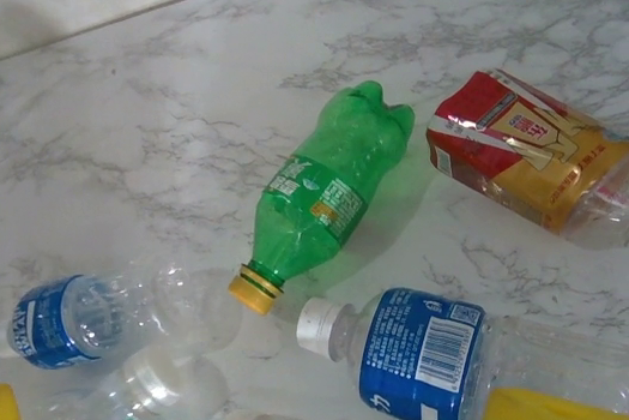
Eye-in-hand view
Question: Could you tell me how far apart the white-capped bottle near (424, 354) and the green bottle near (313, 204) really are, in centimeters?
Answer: The white-capped bottle near (424, 354) and the green bottle near (313, 204) are 10.7 centimeters apart.

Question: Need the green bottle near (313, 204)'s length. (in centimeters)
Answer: Along its longest axis, the green bottle near (313, 204) measures 15.0 centimeters.

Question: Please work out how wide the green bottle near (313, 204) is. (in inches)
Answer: The green bottle near (313, 204) measures 2.3 inches across.

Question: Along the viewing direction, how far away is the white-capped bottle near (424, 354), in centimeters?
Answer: Along the camera's viewing axis, the white-capped bottle near (424, 354) is 20.7 centimeters out.

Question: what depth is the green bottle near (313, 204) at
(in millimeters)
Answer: Relative to the camera, the green bottle near (313, 204) sits at a depth of 278 millimeters.

